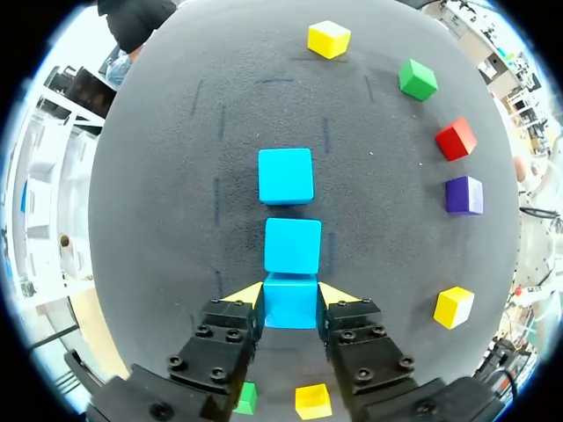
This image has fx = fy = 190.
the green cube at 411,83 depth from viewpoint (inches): 4.4
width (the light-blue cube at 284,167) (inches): 1.2
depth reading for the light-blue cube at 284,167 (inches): 3.9
